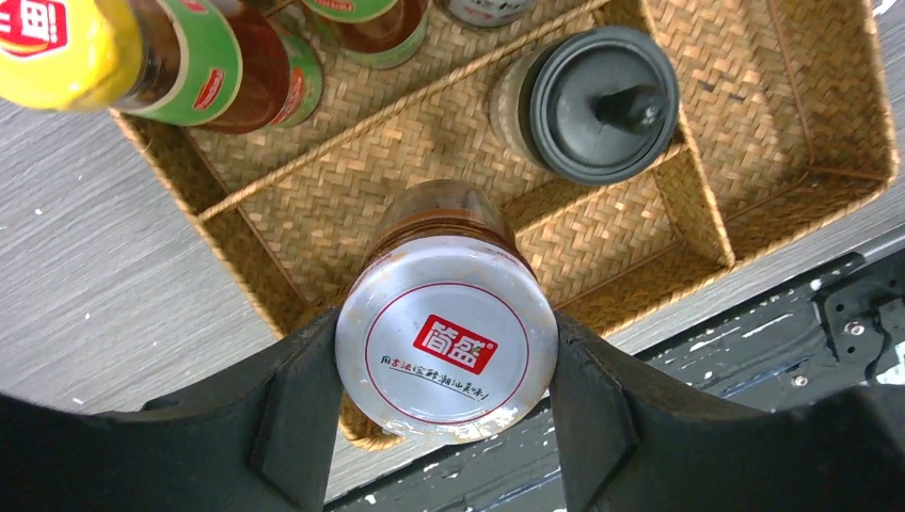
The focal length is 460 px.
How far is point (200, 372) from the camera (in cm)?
32.7
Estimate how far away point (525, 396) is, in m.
0.127
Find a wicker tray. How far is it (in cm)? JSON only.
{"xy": [780, 157], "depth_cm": 30.5}
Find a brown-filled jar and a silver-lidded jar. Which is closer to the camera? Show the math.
Brown-filled jar: pixel (375, 27), depth ≈ 16.3 cm
Silver-lidded jar: pixel (447, 324), depth ≈ 12.0 cm
Comparison: 12.0 < 16.3
Closer to the camera: silver-lidded jar
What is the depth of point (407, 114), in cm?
28.2
